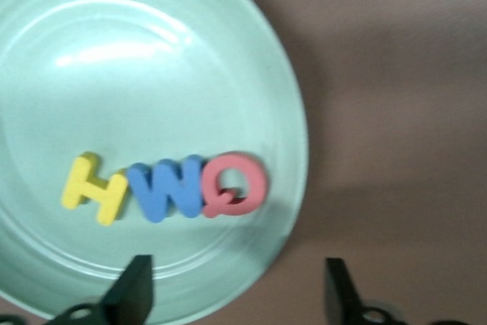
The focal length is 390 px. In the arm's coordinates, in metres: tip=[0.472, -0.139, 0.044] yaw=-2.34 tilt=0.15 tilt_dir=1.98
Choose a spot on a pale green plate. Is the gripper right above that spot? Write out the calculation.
Pale green plate: pixel (91, 34)
Spot straight below the gripper: (246, 246)
Error right in the picture ≈ -0.074 m
Error up in the picture ≈ 0.105 m
Picture right, in the arm's axes = (cos(yaw), sin(yaw)) = (cos(-2.34), sin(-2.34)) = (-0.696, -0.718)
Picture up, in the arm's axes = (-sin(yaw), cos(yaw)) = (0.718, -0.696)
Move = error right · picture right + error up · picture up = -0.074 · (-0.696, -0.718) + 0.105 · (0.718, -0.696) = (0.127, -0.020) m
Goal = tip + move = (0.472, -0.139) + (0.127, -0.020) = (0.599, -0.159) m
Distance to move = √(0.127² + (-0.020)²) = 0.129 m
Lined up (within 0.02 m)? 0.129 ≥ 0.02, so no
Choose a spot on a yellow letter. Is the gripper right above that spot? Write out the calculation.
Yellow letter: pixel (84, 186)
Spot straight below the gripper: (246, 246)
Error right in the picture ≈ -0.085 m
Error up in the picture ≈ 0.029 m
Picture right, in the arm's axes = (cos(yaw), sin(yaw)) = (cos(-2.34), sin(-2.34)) = (-0.696, -0.718)
Picture up, in the arm's axes = (-sin(yaw), cos(yaw)) = (0.718, -0.696)
Move = error right · picture right + error up · picture up = -0.085 · (-0.696, -0.718) + 0.029 · (0.718, -0.696) = (0.080, 0.041) m
Goal = tip + move = (0.472, -0.139) + (0.080, 0.041) = (0.552, -0.098) m
Distance to move = √(0.080² + 0.041²) = 0.090 m
Lined up (within 0.02 m)? 0.090 ≥ 0.02, so no
